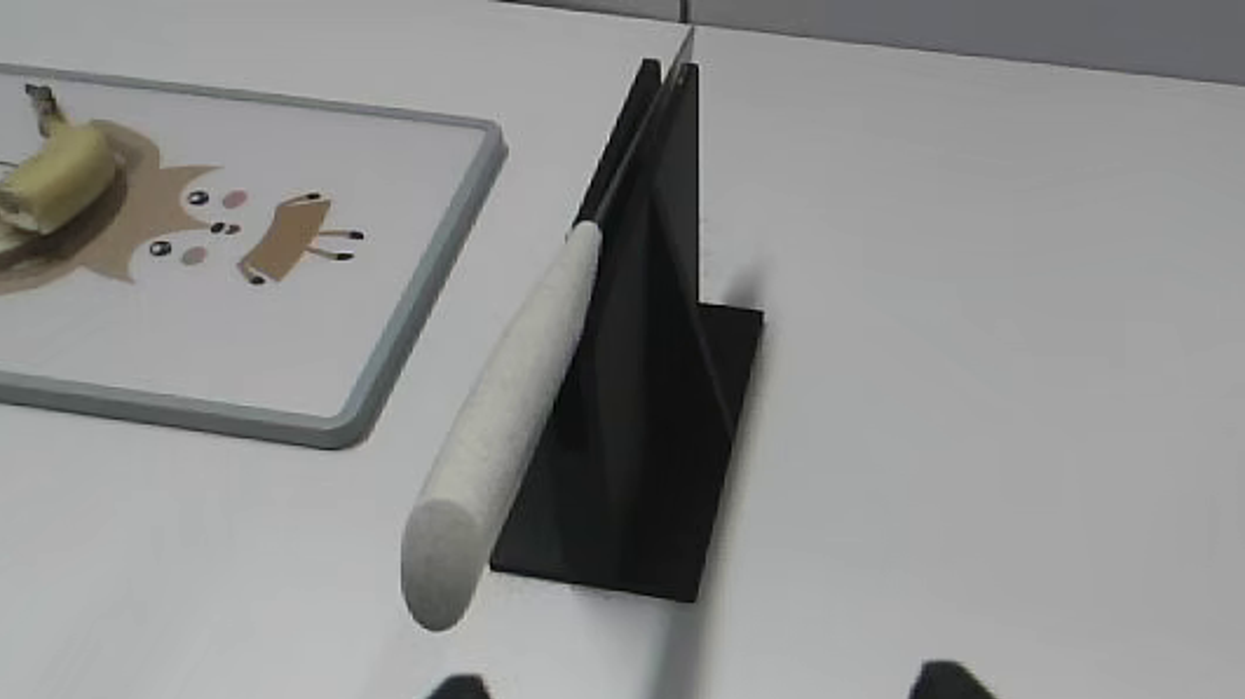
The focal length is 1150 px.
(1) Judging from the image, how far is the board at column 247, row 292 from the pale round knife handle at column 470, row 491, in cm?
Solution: Roughly 31.1 cm.
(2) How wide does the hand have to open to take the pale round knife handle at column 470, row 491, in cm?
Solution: Roughly 1.9 cm.
